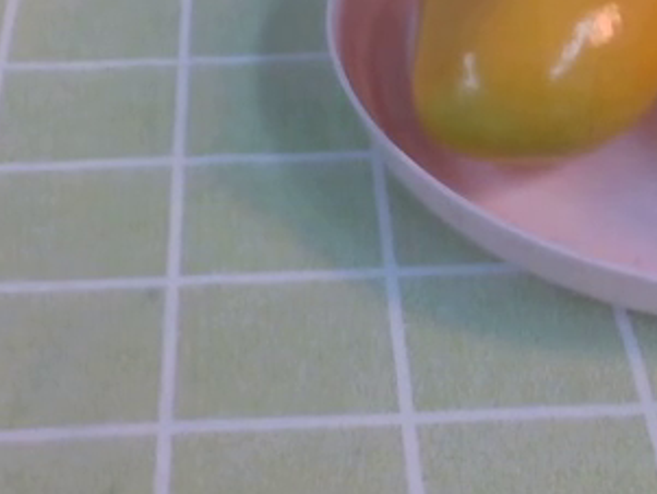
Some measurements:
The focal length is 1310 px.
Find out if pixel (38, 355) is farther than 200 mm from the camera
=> Yes.
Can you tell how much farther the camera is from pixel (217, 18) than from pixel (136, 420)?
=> About 95 mm.
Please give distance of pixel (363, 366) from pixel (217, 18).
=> About 128 mm.
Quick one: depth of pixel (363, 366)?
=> About 271 mm.
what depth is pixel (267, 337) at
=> About 277 mm.
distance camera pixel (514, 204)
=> About 299 mm.
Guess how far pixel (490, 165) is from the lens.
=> About 306 mm.
